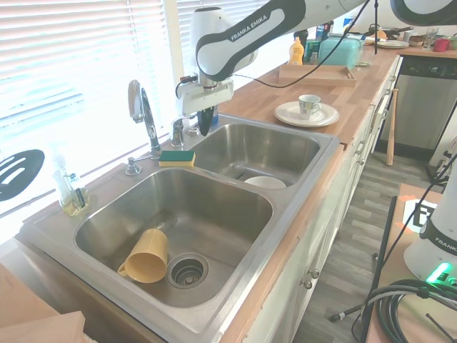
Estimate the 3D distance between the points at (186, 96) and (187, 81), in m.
0.04
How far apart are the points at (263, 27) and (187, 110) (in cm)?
31.0
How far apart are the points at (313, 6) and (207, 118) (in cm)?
43.0
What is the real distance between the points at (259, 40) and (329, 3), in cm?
13.7
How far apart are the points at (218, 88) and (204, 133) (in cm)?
14.3
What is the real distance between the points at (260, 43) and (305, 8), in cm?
9.8
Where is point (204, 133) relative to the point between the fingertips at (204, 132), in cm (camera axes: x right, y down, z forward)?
0.1, 0.4, -1.5
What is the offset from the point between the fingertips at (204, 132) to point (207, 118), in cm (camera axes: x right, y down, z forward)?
1.2, -3.6, -3.6
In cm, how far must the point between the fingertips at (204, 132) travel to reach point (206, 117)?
6.0
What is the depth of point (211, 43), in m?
0.59
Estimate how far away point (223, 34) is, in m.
0.57
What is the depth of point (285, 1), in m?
0.51
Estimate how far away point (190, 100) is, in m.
0.76
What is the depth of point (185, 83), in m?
0.74
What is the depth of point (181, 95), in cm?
73.7
